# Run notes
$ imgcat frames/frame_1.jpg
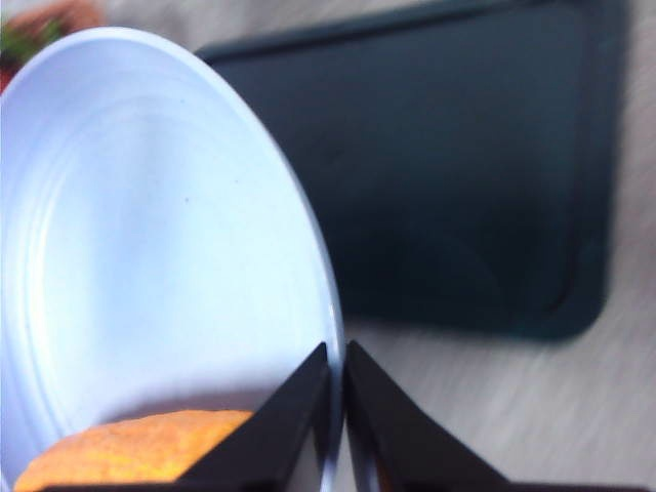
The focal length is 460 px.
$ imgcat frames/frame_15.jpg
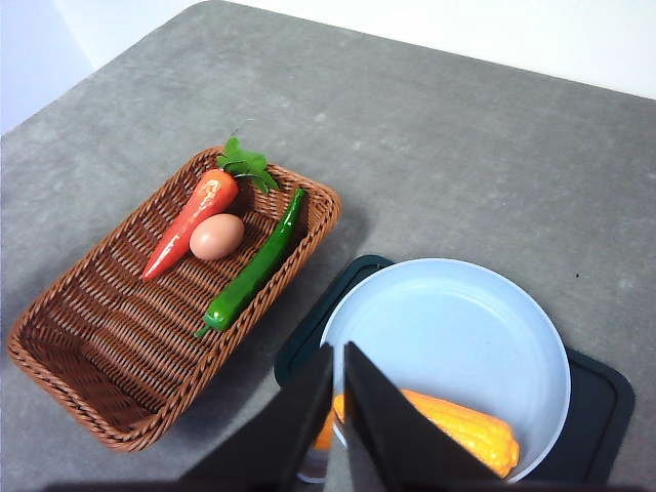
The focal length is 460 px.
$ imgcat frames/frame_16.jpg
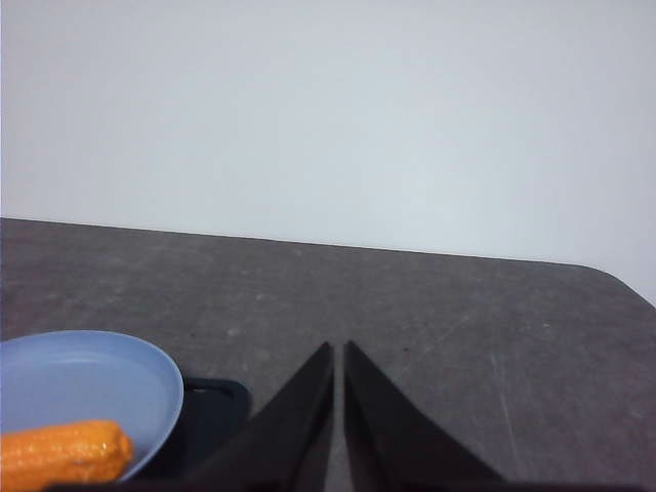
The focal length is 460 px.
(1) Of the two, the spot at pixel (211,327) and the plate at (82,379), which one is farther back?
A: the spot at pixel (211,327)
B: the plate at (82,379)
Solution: A
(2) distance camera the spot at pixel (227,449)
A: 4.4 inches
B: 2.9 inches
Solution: B
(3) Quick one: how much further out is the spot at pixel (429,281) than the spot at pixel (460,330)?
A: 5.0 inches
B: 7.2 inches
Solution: A
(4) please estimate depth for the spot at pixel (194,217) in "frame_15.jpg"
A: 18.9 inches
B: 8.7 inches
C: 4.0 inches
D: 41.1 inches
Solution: A
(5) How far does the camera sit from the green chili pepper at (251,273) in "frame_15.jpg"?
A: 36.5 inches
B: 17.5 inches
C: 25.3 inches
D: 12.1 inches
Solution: B
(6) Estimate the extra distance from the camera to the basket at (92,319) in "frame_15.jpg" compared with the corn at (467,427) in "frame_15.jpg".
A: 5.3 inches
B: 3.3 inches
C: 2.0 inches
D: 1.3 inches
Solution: A
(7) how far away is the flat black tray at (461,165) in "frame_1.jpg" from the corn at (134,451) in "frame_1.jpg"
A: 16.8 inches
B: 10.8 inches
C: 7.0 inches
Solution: C
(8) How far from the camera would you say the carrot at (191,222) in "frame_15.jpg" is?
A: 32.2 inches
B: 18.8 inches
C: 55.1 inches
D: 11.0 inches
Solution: B
